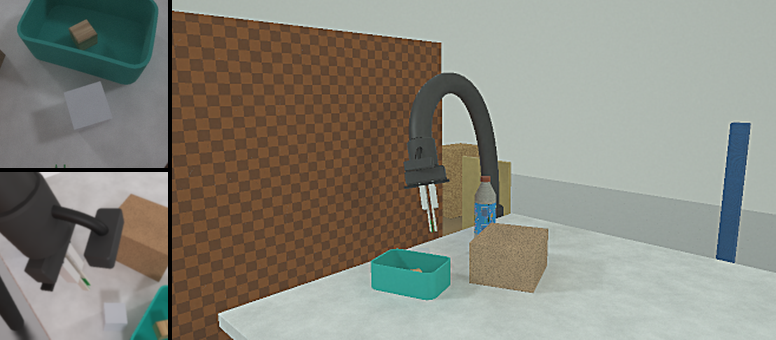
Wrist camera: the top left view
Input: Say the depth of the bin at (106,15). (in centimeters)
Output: 26.6 cm.
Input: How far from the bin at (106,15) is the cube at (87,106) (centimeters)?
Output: 14.7 cm.
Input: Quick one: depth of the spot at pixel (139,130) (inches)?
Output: 8.7 in.
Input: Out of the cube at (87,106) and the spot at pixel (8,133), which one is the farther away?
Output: The spot at pixel (8,133).
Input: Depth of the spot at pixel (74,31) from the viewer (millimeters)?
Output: 230 mm.
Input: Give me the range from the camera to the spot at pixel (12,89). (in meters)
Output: 0.244 m.
